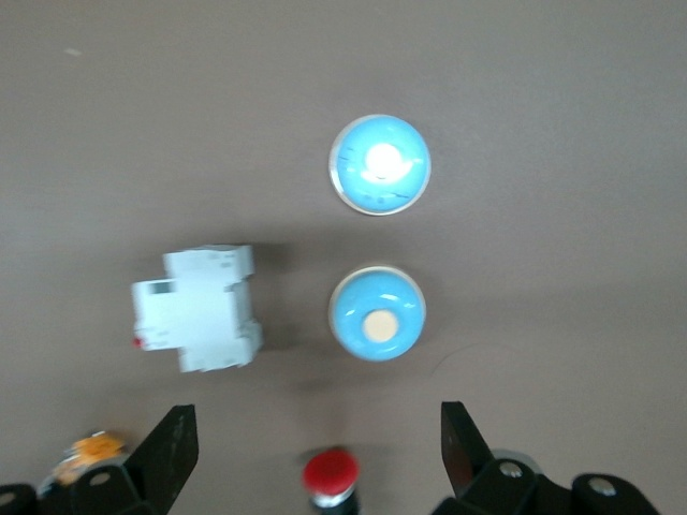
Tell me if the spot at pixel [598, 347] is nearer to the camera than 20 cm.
no

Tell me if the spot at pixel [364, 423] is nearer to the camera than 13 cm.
no

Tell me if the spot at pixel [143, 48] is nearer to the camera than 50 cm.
yes

